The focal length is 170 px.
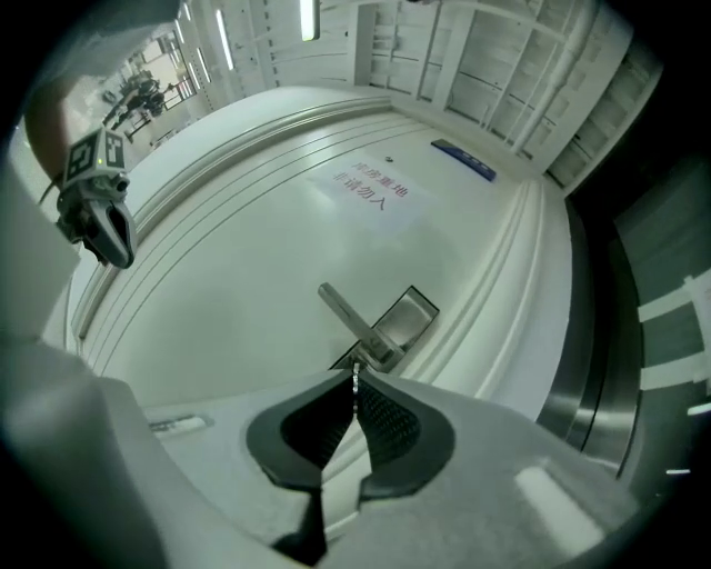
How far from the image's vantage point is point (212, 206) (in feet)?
1.200

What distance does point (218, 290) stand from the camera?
281 millimetres

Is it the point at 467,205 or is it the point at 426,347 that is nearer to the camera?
the point at 426,347

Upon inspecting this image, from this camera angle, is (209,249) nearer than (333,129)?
Yes

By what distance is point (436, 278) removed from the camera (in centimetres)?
30.4

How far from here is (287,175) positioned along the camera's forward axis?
0.406 meters

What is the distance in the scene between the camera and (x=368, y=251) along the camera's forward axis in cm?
32.0

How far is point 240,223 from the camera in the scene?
0.341 meters

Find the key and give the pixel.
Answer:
(356,381)

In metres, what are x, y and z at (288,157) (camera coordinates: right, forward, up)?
(-0.225, 0.444, 0.406)

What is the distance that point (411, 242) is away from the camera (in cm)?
33.1

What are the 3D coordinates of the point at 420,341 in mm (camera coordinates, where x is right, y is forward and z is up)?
(102, 257, -96)

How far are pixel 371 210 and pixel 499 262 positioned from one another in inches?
11.79

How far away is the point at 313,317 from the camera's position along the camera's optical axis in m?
0.272

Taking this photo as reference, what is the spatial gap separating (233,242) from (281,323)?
22.6 cm

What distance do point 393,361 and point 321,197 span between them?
0.380m

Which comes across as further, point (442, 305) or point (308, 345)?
point (442, 305)

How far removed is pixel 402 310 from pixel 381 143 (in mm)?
574
